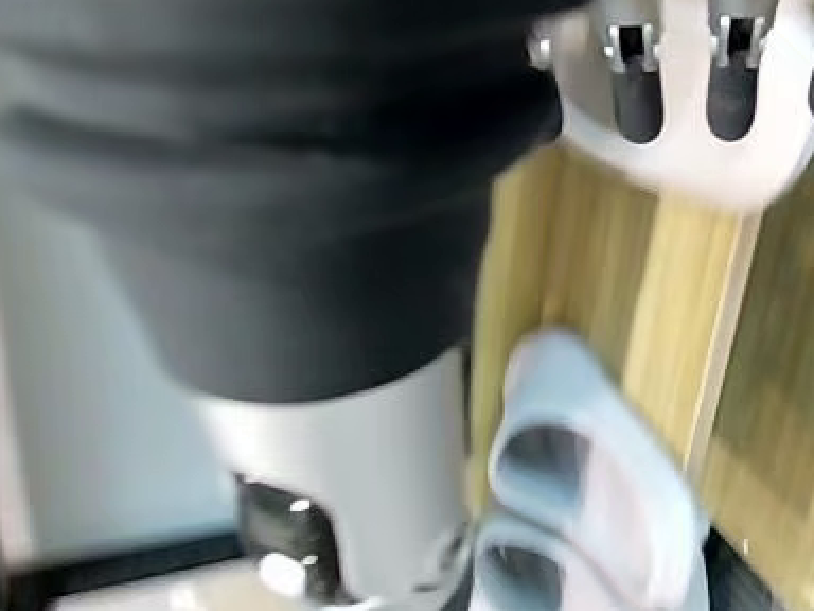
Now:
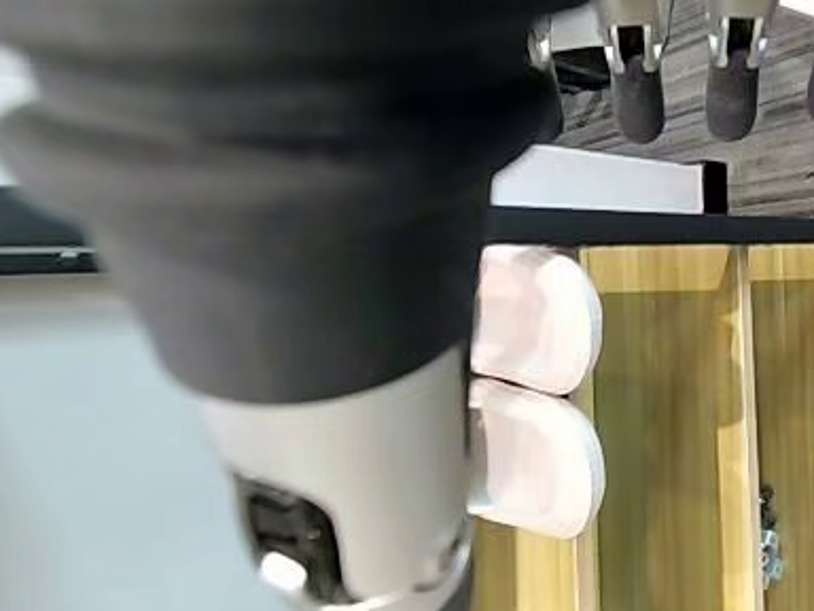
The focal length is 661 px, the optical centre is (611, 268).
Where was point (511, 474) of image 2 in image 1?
[674, 132]
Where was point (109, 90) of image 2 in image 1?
on the gripper
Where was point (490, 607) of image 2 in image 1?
[594, 295]
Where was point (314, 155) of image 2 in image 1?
on the gripper
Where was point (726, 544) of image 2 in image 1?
out of view
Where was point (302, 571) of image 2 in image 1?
on the gripper
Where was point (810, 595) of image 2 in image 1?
out of view
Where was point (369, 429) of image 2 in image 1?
on the gripper
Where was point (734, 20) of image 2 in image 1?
on the gripper
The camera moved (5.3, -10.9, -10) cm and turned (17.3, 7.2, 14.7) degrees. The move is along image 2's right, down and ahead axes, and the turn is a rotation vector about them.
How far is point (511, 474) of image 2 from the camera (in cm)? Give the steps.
In image 1: (674, 132)
Lens distortion: small
Without the rotation = (674, 132) rotated by (-17.3, -7.2, -14.7) degrees = (580, 331)
Shift in y = 331 − 474 = -143 px
Pixels from centre = 331 − 268 = 63 px
Depth = (focal length × move down − pixels from centre × move ahead) / shift = (661 × (-10.9) − 63 × (-10)) / (-143) = (-7204.9 − (-630)) / (-143) = -6574.9 / (-143) = 46.0 cm
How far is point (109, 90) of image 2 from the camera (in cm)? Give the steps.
In image 1: it moves with the camera, so can't triangulate
Depth by eye ≈ 4.4 cm
